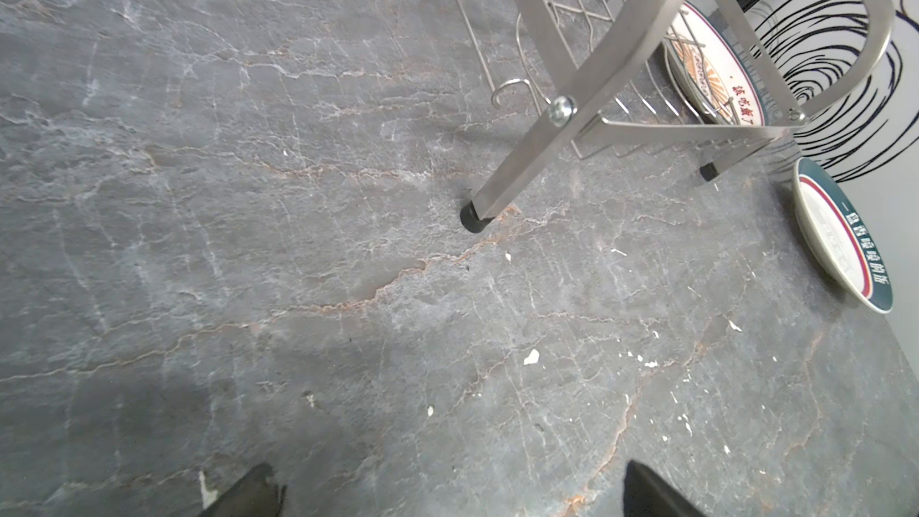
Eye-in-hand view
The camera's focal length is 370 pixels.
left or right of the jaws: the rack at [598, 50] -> Right.
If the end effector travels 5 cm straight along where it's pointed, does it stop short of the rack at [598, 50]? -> Yes.
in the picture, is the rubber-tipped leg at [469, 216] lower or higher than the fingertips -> Higher.
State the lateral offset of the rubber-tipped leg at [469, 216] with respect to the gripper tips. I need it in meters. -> Right: 0.011 m.
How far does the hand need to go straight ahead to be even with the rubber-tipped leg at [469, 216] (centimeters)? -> 13.3 cm.
